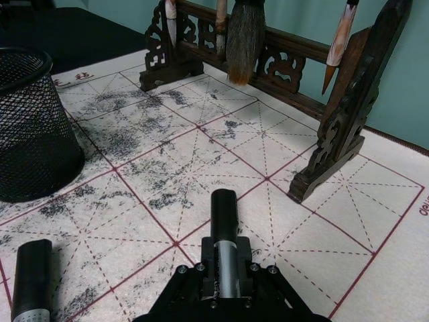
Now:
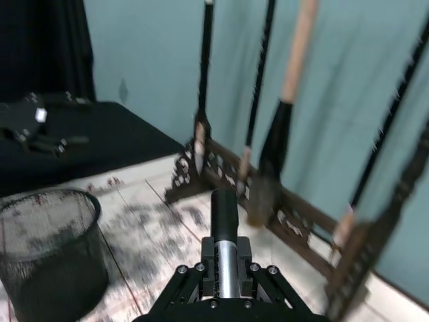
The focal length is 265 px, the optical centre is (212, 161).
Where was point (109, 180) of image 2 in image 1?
[78, 75]
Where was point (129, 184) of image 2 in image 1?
[101, 77]
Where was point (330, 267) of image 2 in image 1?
[322, 107]
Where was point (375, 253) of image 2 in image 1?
[375, 62]
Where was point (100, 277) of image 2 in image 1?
[70, 146]
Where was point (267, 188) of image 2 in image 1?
[248, 20]
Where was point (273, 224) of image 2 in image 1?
[259, 79]
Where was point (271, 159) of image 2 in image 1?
out of view
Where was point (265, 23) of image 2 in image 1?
out of view
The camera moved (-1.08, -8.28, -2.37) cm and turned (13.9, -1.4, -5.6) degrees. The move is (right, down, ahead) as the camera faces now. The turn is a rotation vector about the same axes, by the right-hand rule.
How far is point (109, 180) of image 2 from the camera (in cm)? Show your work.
Same point in image 1: (78, 75)
Lens distortion: small
Corrected for the turn = (78, 75) rotated by (-13.9, 1.4, 5.6) degrees = (98, 131)
Shift in y = 131 − 180 = -49 px
Pixels from centre = 131 − 161 = -30 px
Depth = (focal length × move down − pixels from centre × move ahead) ÷ shift = (265 × (-8.28) − (-30) × (-2.37)) ÷ (-49) = (-2194.2 − 71.1) ÷ (-49) = -2265.3 ÷ (-49) = 46.2 cm
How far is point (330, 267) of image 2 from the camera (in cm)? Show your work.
Same point in image 1: (322, 107)
Lens distortion: small
Corrected for the turn = (322, 107) rotated by (-13.9, 1.4, 5.6) degrees = (330, 183)
Shift in y = 183 − 267 = -84 px
Pixels from centre = 183 − 161 = 22 px
Depth = (focal length × move down − pixels from centre × move ahead) ÷ shift = (265 × (-8.28) − 22 × (-2.37)) ÷ (-84) = (-2194.2 − (-52.14)) ÷ (-84) = -2142.06 ÷ (-84) = 25.5 cm
